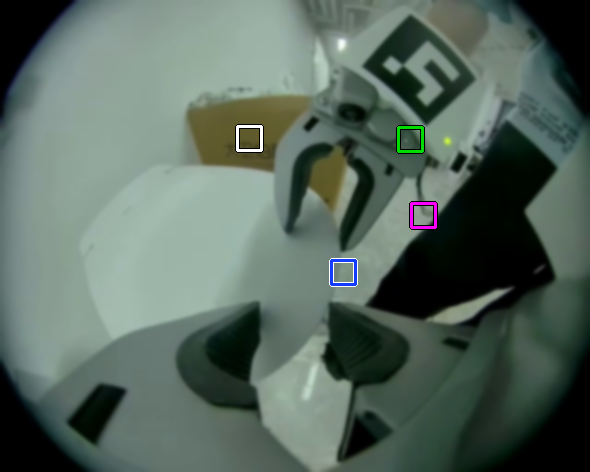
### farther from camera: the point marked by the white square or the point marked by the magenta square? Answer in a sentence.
The point marked by the magenta square is more distant.

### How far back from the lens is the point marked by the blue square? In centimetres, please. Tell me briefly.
Estimated at 68 centimeters.

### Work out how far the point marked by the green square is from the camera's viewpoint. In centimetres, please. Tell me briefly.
Estimated at 7 centimeters.

